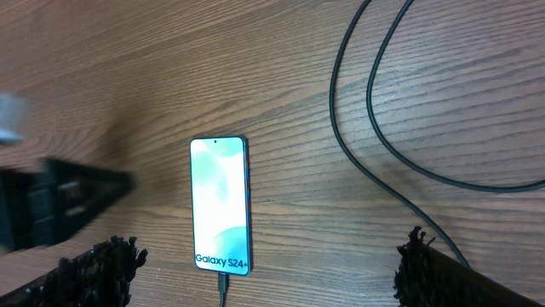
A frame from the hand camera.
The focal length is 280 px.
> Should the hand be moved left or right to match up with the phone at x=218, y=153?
The answer is left.
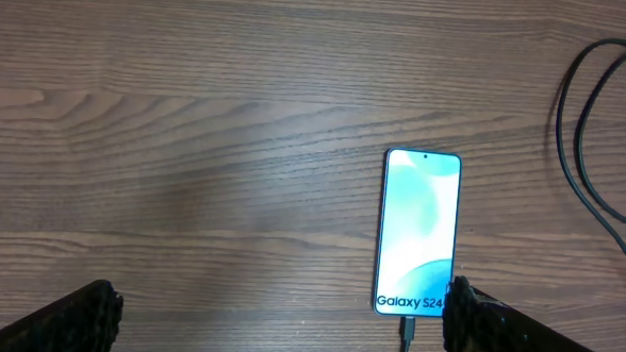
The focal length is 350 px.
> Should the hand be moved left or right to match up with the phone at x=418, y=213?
The answer is right.
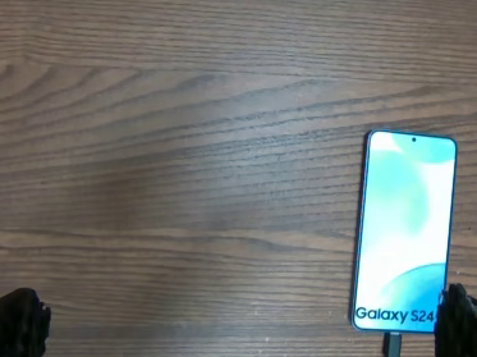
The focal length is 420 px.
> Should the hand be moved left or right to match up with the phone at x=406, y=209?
The answer is right.
